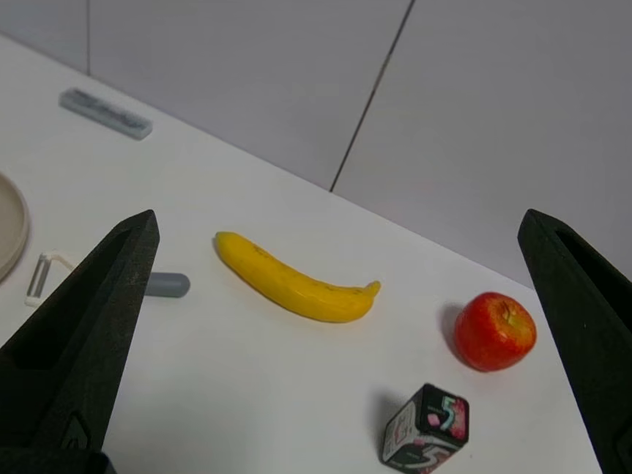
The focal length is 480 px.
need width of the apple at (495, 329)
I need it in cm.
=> Maybe 9 centimeters.
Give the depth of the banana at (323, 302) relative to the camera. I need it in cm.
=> I'd say 50 centimeters.
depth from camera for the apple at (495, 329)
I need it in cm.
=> Around 49 centimeters.
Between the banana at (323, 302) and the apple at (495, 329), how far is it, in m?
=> 0.18 meters
